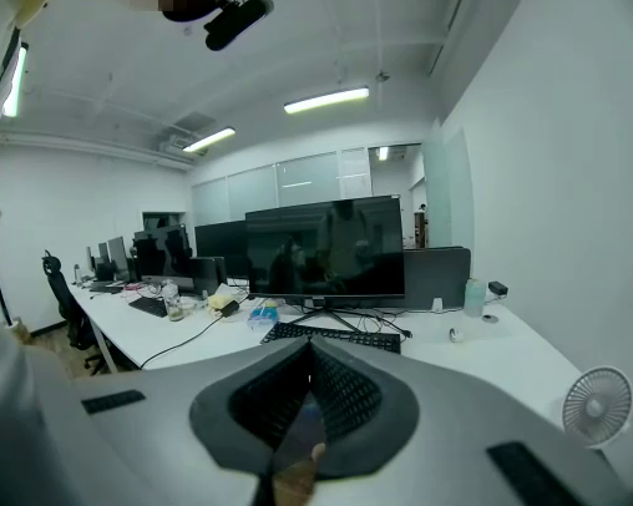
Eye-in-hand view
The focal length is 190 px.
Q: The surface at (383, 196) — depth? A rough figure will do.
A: 24 inches.
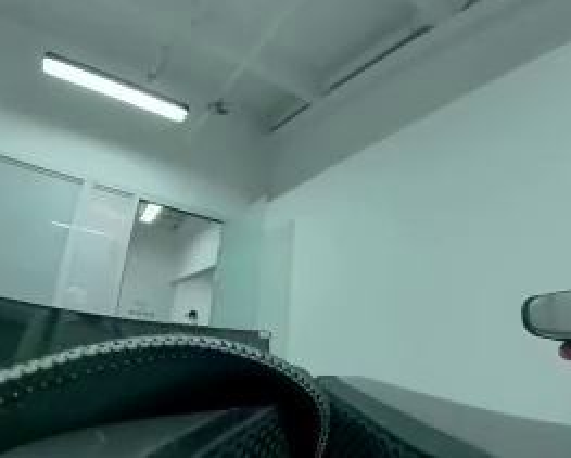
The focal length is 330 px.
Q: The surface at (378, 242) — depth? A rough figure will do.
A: 75 inches.
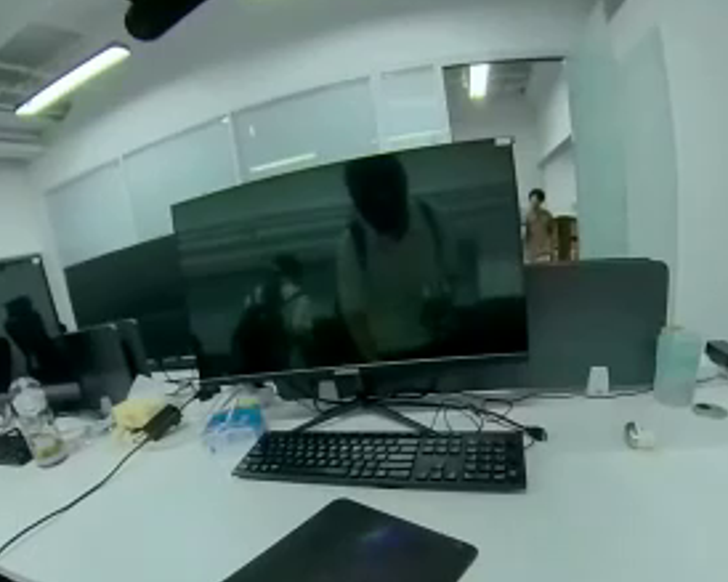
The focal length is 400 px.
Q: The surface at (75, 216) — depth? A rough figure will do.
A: 141 inches.
